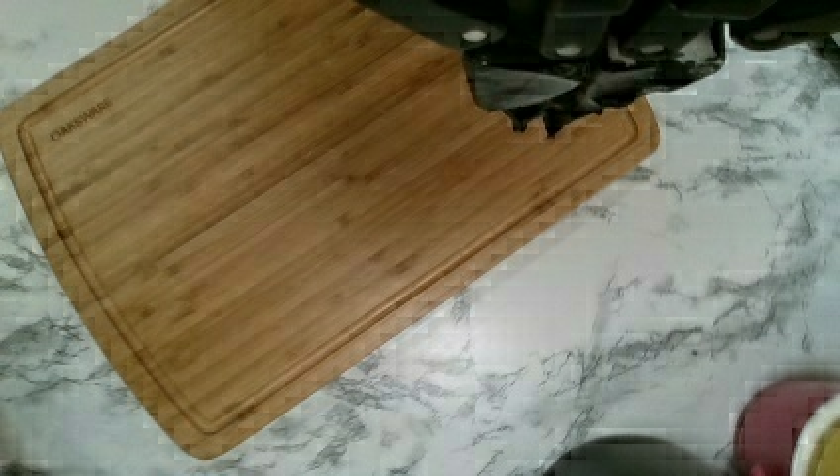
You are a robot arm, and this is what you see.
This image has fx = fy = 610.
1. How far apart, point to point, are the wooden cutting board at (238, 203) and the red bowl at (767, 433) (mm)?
383 millimeters.
